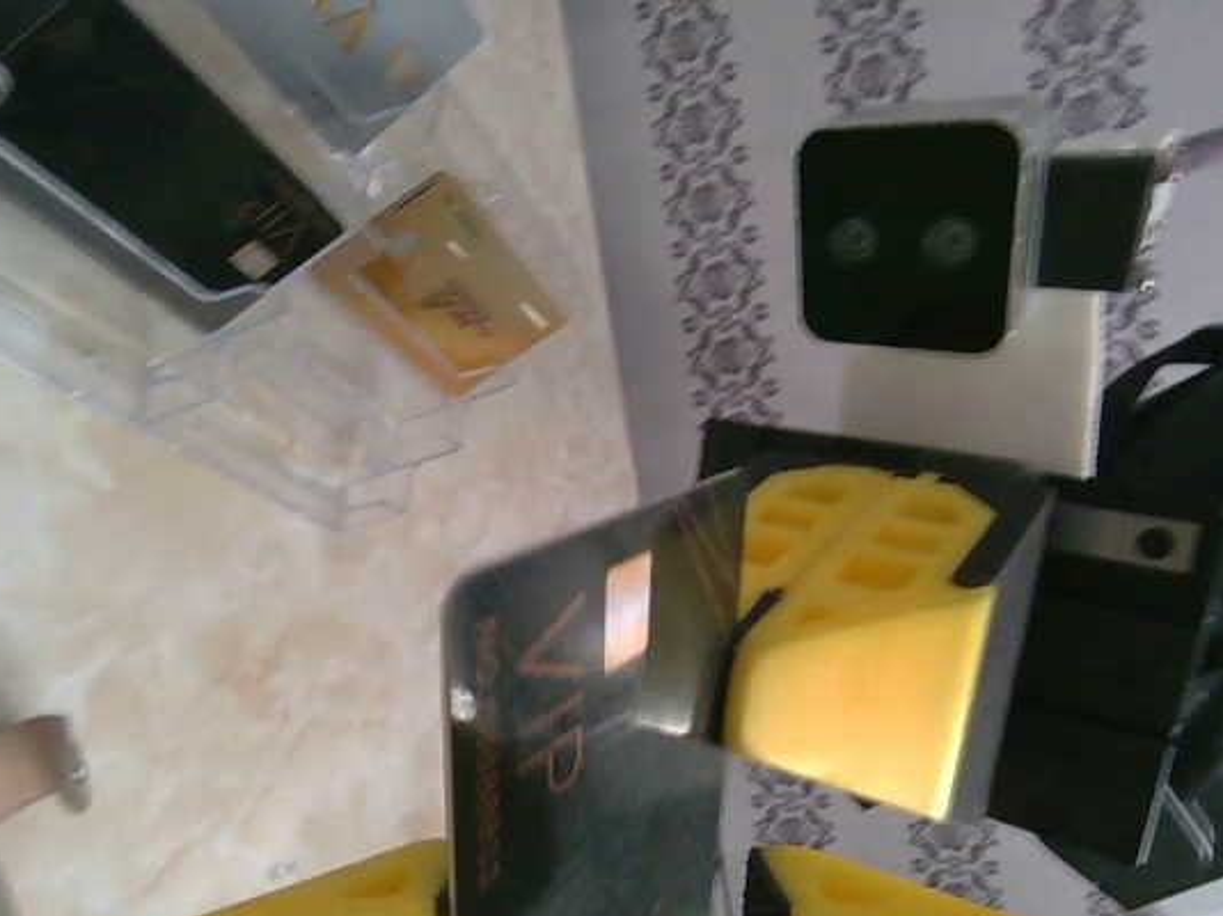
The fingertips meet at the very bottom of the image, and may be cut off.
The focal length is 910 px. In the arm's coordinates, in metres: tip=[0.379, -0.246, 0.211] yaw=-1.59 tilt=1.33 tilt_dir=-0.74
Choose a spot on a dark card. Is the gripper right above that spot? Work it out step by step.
Dark card: at (578, 802)
Going straight down, the gripper lands at: (594, 886)
Error right in the picture ≈ -0.008 m
Error up in the picture ≈ 0.008 m
Picture right, in the arm's axes = (cos(yaw), sin(yaw)) = (cos(-1.59), sin(-1.59)) = (-0.019, -1.000)
Picture up, in the arm's axes = (-sin(yaw), cos(yaw)) = (1.000, -0.019)
Move = error right × picture right + error up × picture up = -0.008 × (-0.019, -1.000) + 0.008 × (1.000, -0.019) = (0.008, 0.008) m
New position = tip + move = (0.379, -0.246) + (0.008, 0.008) = (0.387, -0.238) m
Distance to move = √(0.008² + 0.008²) = 0.011 m
Lined up (within 0.02 m)? 0.011 < 0.02, so yes
